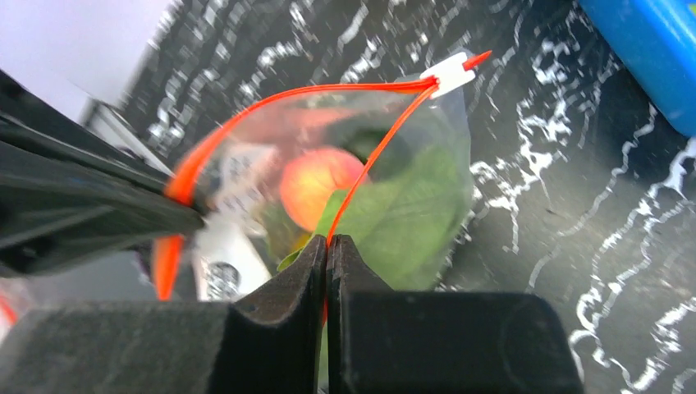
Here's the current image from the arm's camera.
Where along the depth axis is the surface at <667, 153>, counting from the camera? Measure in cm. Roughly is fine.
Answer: 29 cm
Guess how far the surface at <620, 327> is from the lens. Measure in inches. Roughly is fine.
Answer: 11 in
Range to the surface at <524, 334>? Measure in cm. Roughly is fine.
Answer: 3 cm
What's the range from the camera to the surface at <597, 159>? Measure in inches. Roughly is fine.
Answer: 12 in
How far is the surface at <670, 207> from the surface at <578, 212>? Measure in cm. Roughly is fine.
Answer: 6 cm
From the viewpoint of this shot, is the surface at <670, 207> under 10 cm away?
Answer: No
